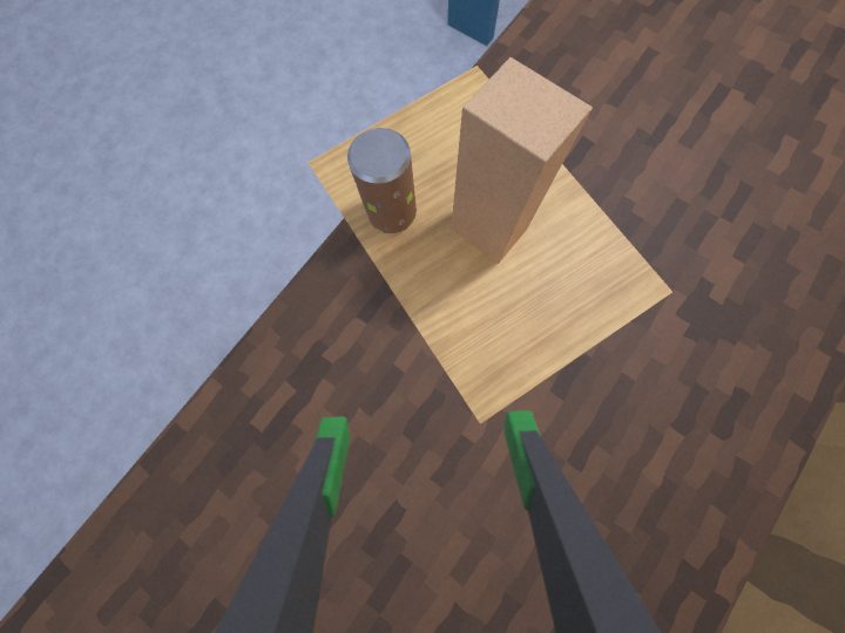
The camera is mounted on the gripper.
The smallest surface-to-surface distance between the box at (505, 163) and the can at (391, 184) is 2 in.
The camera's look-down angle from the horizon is 77°.
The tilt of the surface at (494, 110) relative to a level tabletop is 0°.
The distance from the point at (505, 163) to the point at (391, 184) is 5 in.
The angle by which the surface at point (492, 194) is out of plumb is 0°.
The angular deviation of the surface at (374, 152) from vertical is 90°.
